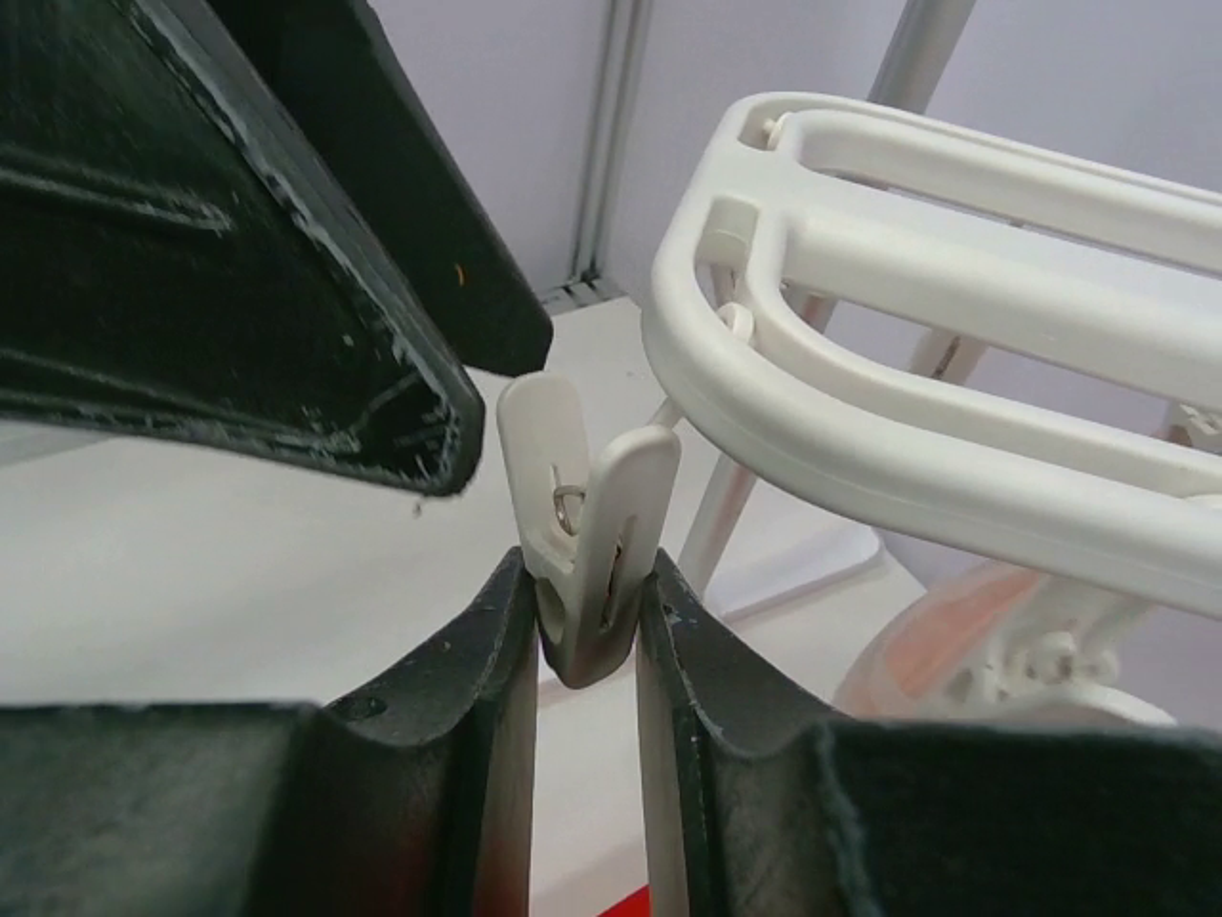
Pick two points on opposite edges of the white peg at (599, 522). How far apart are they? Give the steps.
Actual size ≈ 2.3 cm
Endpoints: (520, 538), (667, 509)
Size in pixels = √((667 − 520)² + (538 − 509)²) = 150 px
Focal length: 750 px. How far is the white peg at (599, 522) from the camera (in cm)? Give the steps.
Distance = focal length × actual size / size in pixels = 750 × 2.3 / 150 = 11.5 cm
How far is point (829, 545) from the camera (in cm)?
59.9
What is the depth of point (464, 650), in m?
0.09
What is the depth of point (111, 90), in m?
0.07
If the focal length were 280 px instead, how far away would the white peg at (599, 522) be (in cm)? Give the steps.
Distance = focal length × actual size / size in pixels = 280 × 2.3 / 150 = 4.3 cm
